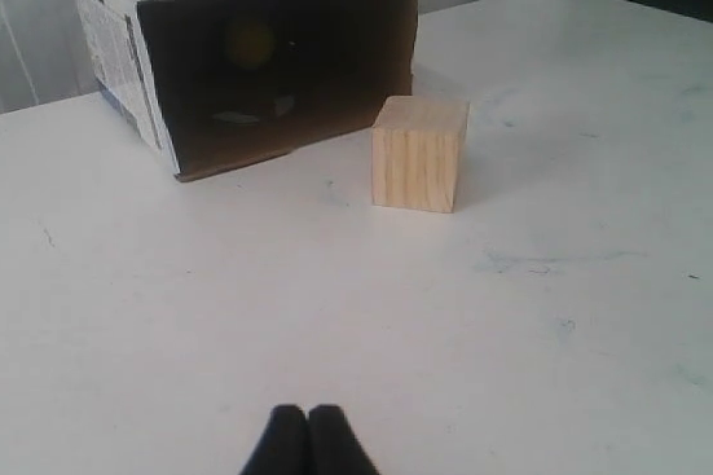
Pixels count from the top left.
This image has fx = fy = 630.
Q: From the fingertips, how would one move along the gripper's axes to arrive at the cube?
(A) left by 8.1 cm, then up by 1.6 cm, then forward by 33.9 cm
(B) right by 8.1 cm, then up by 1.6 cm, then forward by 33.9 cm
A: (B) right by 8.1 cm, then up by 1.6 cm, then forward by 33.9 cm
